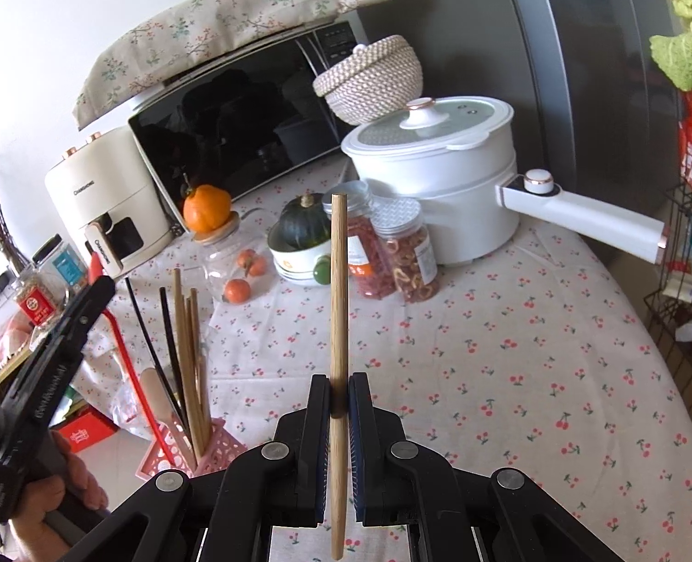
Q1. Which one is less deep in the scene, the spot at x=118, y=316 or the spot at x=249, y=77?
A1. The spot at x=249, y=77

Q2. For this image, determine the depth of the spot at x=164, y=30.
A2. 391 mm

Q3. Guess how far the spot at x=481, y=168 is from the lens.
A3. 350 mm

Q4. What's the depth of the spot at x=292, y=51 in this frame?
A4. 512 mm

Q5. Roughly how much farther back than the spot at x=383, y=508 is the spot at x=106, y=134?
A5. 449 mm

